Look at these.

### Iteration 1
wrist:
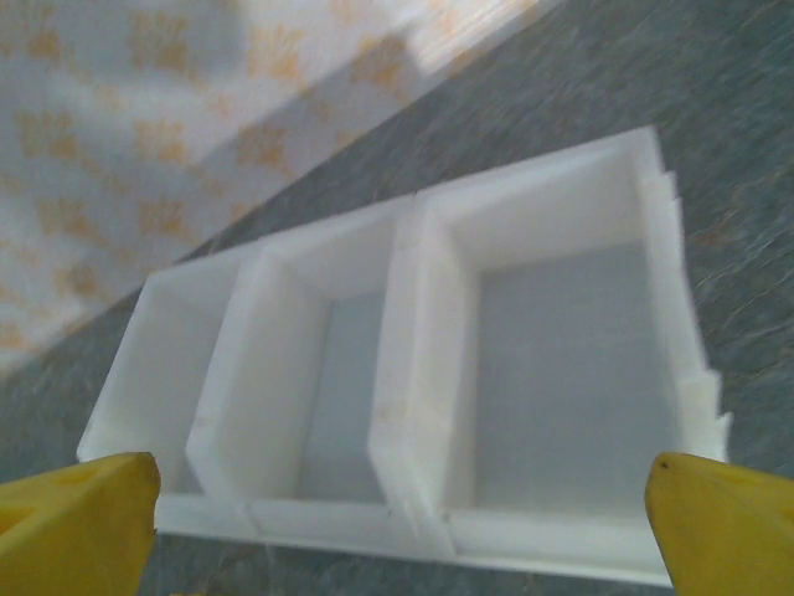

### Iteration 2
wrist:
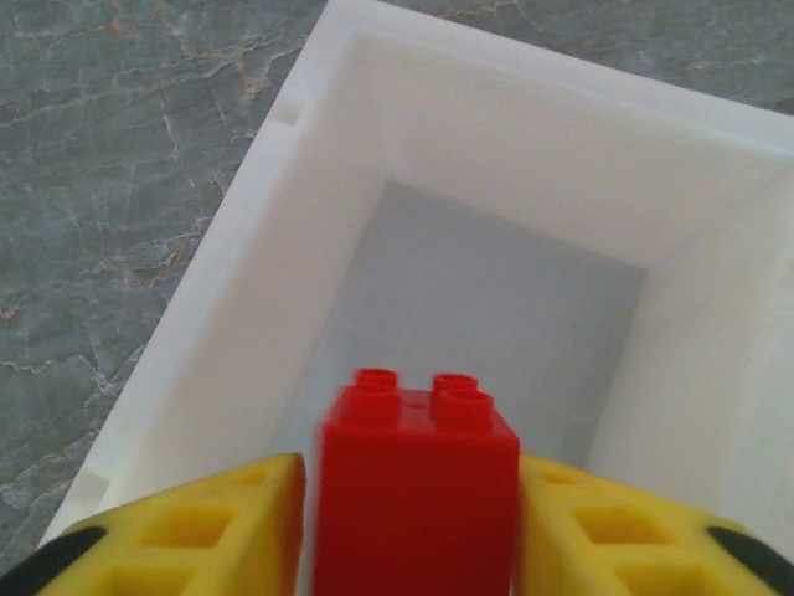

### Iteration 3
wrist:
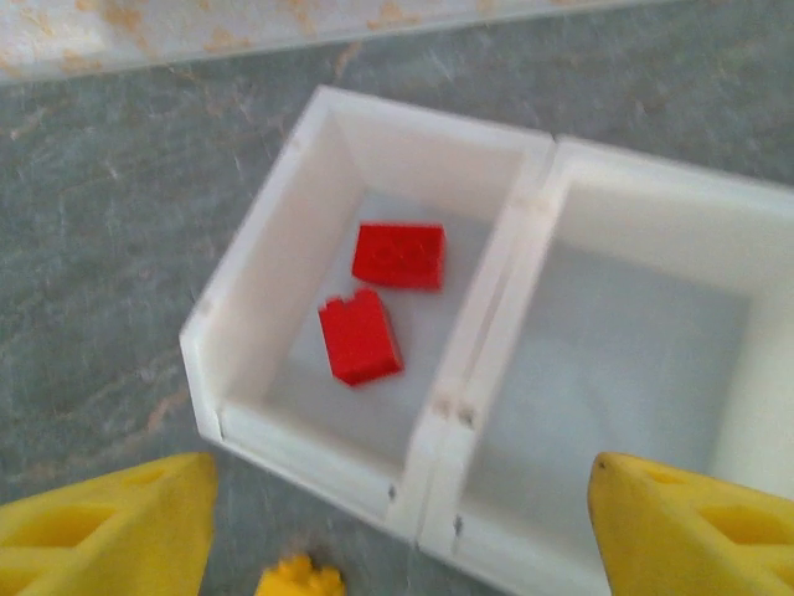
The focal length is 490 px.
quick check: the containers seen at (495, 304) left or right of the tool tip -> Looks like right.
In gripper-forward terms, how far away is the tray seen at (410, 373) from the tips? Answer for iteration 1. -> Roughly 11 cm ahead of the tips.
